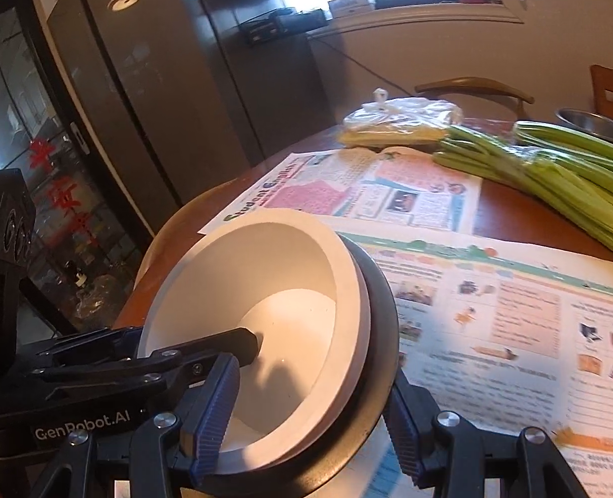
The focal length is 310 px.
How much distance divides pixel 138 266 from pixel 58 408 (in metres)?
1.92

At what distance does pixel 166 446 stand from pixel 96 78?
146.1 centimetres

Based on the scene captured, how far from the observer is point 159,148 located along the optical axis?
107.7 cm

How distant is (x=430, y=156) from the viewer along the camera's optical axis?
17.91 inches

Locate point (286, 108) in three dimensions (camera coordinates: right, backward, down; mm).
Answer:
(-74, -1077, -531)

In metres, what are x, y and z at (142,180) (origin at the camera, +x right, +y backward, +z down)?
(-0.770, -1.294, -0.339)

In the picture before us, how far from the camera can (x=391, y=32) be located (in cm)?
101.5

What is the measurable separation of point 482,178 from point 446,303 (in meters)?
0.24

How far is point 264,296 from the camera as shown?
0.522ft

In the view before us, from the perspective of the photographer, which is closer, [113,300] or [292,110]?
[292,110]

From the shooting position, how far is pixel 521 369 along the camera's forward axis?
17.2 cm

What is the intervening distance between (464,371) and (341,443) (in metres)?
0.15

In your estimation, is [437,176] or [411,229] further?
[437,176]

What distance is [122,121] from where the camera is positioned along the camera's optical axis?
1.06m

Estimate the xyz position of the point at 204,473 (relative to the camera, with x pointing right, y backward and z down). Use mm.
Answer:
(-27, -62, 58)

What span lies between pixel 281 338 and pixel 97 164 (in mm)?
1700

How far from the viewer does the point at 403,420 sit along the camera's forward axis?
74mm

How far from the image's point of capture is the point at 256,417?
124 mm

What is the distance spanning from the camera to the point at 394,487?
0.14m

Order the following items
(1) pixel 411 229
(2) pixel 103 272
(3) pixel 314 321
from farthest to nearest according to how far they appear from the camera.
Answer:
(2) pixel 103 272 → (1) pixel 411 229 → (3) pixel 314 321

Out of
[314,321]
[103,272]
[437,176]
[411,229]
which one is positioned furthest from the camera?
[103,272]

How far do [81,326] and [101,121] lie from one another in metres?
0.98
